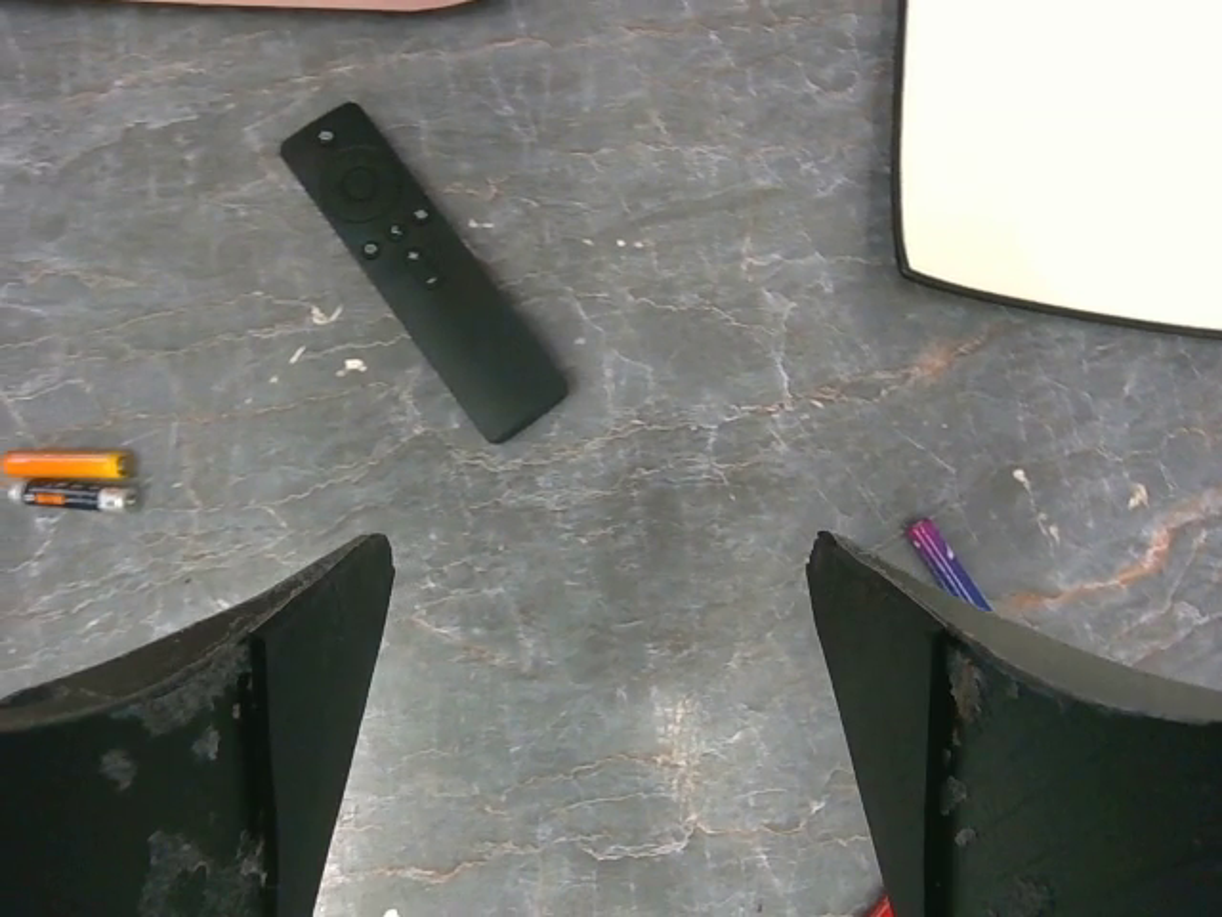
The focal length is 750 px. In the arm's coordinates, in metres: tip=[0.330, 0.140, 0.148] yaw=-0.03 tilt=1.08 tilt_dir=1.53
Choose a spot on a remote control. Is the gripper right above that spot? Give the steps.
Remote control: at (503, 377)
Going straight down, the gripper lands at: (593, 578)
Gap right in the image ≈ -0.033 m
Gap up in the image ≈ 0.075 m
Image right, in the arm's axes = (cos(yaw), sin(yaw)) = (cos(-0.03), sin(-0.03)) = (1.000, -0.030)
Image up, in the arm's axes = (-sin(yaw), cos(yaw)) = (0.030, 1.000)
Move = gap right × image right + gap up × image up = -0.033 × (1.000, -0.030) + 0.075 × (0.030, 1.000) = (-0.031, 0.076) m
Goal = tip + move = (0.330, 0.140) + (-0.031, 0.076) = (0.299, 0.216) m
Distance to move = √((-0.031)² + 0.076²) = 0.082 m
Lined up (within 0.02 m)? 0.082 ≥ 0.02, so no
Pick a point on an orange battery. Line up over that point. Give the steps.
Orange battery: at (58, 463)
Going straight down, the gripper lands at: (593, 578)
Gap right in the image ≈ -0.198 m
Gap up in the image ≈ 0.043 m
Image right, in the arm's axes = (cos(yaw), sin(yaw)) = (cos(-0.03), sin(-0.03)) = (1.000, -0.030)
Image up, in the arm's axes = (-sin(yaw), cos(yaw)) = (0.030, 1.000)
Move = gap right × image right + gap up × image up = -0.198 × (1.000, -0.030) + 0.043 × (0.030, 1.000) = (-0.197, 0.049) m
Goal = tip + move = (0.330, 0.140) + (-0.197, 0.049) = (0.133, 0.189) m
Distance to move = √((-0.197)² + 0.049²) = 0.203 m
Already lined up (within 0.02 m)? 0.203 ≥ 0.02, so no
